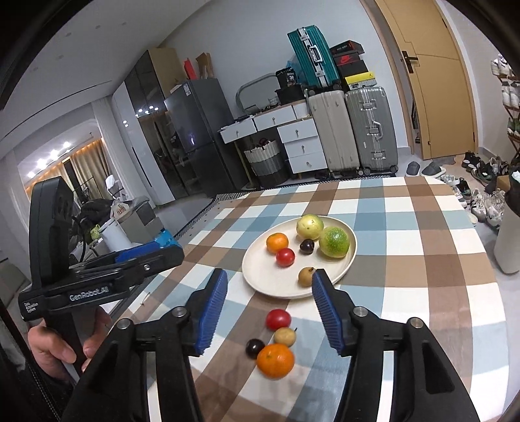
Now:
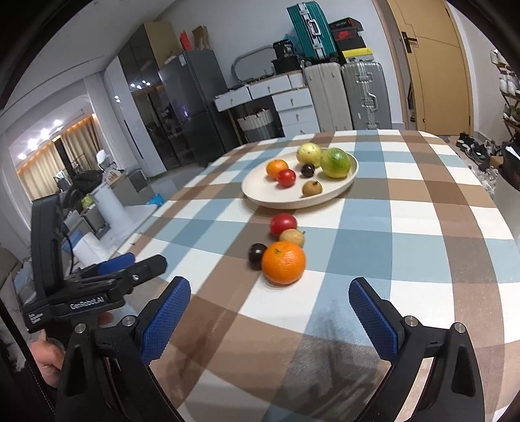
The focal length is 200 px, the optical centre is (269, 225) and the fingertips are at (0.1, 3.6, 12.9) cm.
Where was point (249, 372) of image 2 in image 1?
out of view
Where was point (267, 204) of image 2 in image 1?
[265, 294]
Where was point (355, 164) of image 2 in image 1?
[354, 243]
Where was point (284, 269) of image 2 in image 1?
[274, 371]
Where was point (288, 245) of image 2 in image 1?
[279, 350]
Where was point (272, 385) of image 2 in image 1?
out of view
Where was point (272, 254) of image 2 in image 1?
[264, 357]
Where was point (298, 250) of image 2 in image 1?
[287, 353]
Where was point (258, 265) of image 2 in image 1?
[254, 357]
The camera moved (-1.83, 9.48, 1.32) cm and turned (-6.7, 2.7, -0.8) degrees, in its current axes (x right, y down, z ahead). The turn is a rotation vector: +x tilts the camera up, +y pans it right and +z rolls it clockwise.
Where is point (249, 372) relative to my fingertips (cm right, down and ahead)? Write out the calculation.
Match in image 1: out of view, so can't triangulate
Depth by eye ~ 12.8 cm
Right of the camera ~ -1.6 cm
Down from the camera ~ 11.8 cm
Offset = (right, down, depth) - fingertips = (-1.6, 11.8, 12.8) - (0.1, 3.6, 12.9) = (-1.7, 8.2, -0.1) cm
Would closing now pinch that exact spot? no
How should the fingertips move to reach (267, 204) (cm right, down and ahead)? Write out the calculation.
Match in image 1: (265, 294)
Lens distortion: small
Corrected for the turn = (265, 294) rotated by (6.7, -2.7, 0.8) degrees = (255, 269)
Shift in y = 269 - 204 = 65 px
Pixels from centre = 269 - 225 = 44 px
Depth = (focal length * move down - pixels from centre * move ahead) / shift = (200 * 9.48 - 44 * 1.32) / 65 = (1896 - 58.08) / 65 = 1837.92 / 65 = 28.3 cm
Right of the camera ~ -0.2 cm
Down from the camera ~ -2.8 cm
Offset = (right, down, depth) - fingertips = (-0.2, -2.8, 28.3) - (0.1, 3.6, 12.9) = (-0.3, -6.4, 15.4) cm
Would closing now pinch that exact spot? no
